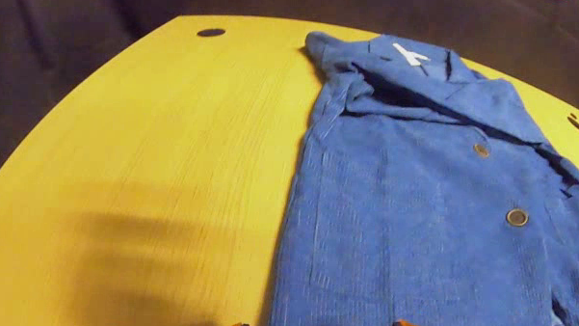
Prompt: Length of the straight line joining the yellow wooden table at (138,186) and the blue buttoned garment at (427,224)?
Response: 26.5 centimeters

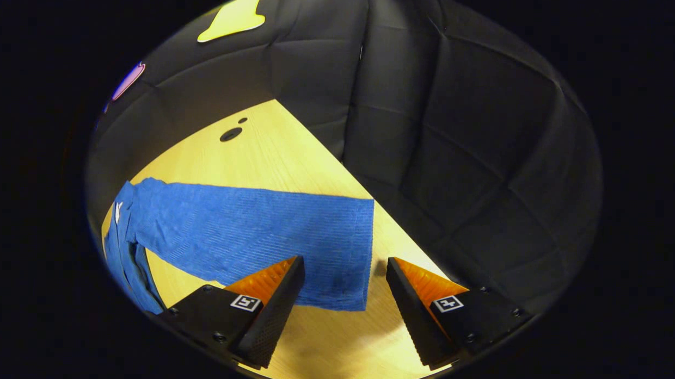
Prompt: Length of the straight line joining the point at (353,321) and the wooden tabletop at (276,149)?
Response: 26.9 centimeters

